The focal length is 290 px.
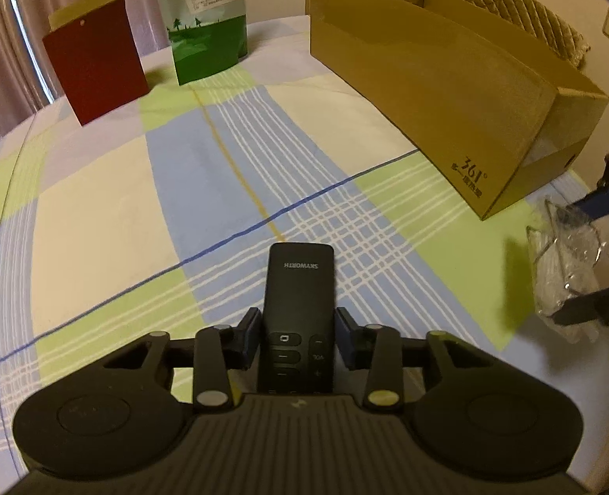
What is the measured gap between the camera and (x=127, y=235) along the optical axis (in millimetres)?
202

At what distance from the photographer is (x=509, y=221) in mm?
217

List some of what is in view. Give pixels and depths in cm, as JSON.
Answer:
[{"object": "black remote control", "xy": [298, 307], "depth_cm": 14.7}]

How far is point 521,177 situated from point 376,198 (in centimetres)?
12.3

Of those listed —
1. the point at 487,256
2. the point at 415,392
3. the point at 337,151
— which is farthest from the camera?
the point at 337,151

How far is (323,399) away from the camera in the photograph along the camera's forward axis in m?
0.061

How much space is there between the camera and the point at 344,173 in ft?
0.782

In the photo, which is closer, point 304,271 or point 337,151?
point 304,271

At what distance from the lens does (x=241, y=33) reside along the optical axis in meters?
0.326

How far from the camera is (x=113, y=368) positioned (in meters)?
0.067

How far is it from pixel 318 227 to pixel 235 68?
0.290 m

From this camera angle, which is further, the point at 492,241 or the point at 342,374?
the point at 492,241

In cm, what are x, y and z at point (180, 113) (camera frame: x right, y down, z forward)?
(-14.1, -15.2, 28.6)

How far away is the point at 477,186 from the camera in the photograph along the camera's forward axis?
205 mm

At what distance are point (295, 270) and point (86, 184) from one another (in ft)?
0.789

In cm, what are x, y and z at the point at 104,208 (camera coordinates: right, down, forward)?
(-17.8, -3.4, 21.6)

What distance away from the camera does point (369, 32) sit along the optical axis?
233 mm

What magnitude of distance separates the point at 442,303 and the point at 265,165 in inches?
6.97
